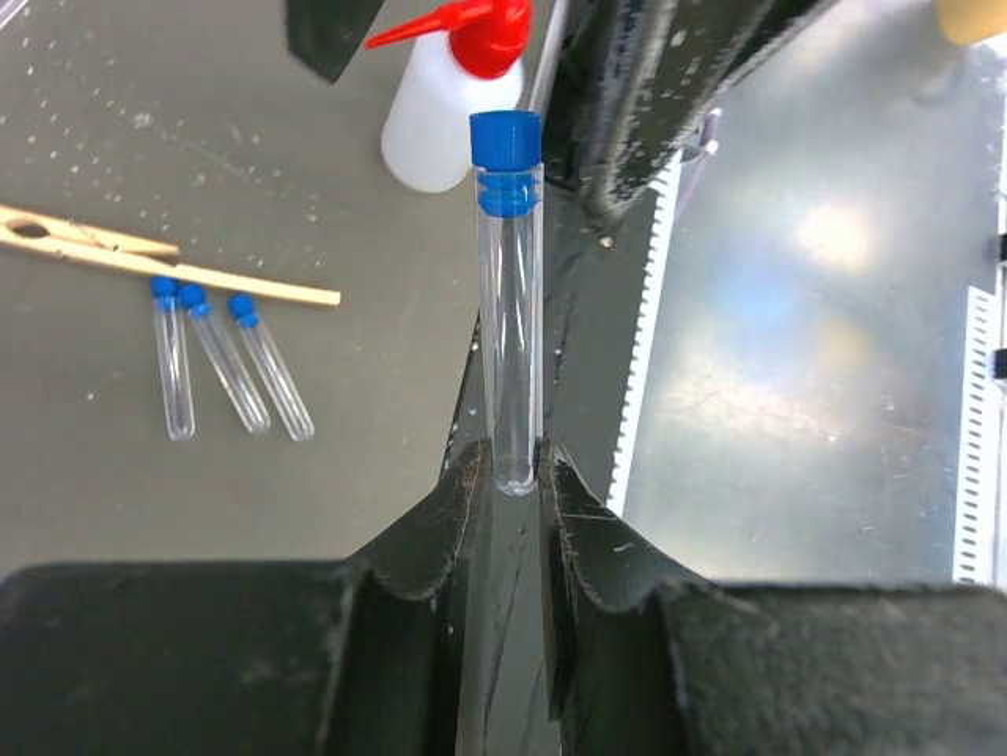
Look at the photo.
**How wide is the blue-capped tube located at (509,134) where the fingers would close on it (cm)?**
1.2 centimetres

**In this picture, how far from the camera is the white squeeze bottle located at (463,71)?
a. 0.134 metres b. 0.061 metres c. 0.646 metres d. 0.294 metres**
d.

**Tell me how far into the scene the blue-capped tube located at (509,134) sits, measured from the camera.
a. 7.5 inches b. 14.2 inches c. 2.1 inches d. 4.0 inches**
d.

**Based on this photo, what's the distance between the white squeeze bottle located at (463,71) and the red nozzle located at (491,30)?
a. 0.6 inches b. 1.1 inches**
b.

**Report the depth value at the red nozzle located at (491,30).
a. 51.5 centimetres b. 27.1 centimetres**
b.

